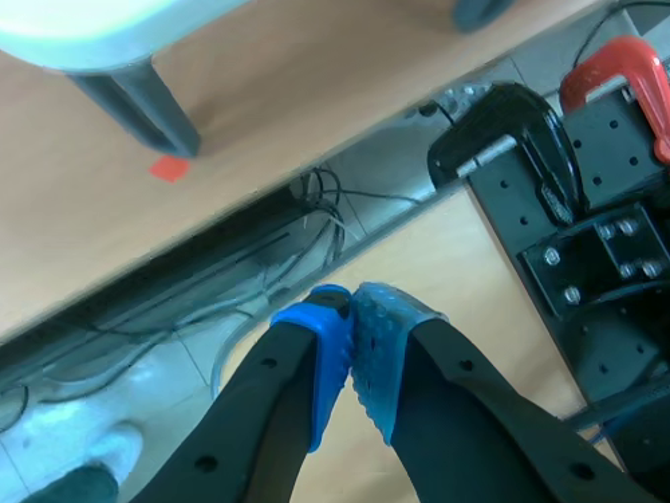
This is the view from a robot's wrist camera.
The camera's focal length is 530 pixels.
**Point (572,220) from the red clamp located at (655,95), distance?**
10.2 cm.

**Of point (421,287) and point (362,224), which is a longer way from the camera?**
Point (362,224).

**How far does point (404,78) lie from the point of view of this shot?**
41.2 cm.

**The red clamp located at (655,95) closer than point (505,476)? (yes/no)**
No.

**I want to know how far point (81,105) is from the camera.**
39.9 cm.

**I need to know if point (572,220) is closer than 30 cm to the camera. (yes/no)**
No.

